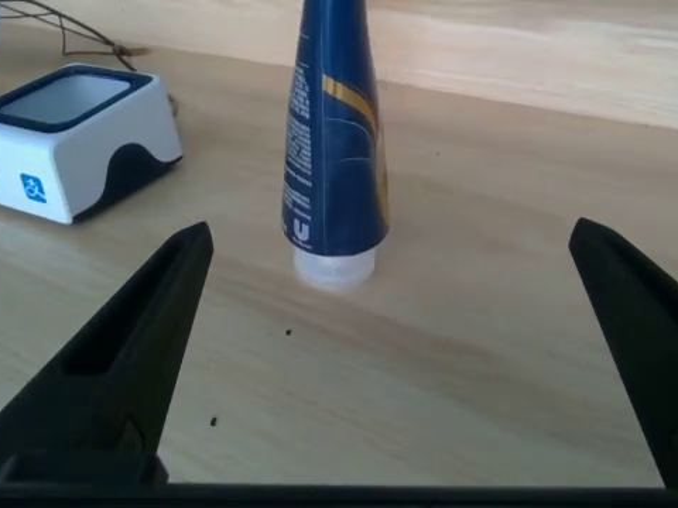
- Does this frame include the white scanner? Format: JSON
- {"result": true}
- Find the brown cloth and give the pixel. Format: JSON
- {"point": null}
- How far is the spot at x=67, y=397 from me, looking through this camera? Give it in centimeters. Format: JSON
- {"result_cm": 7.0}
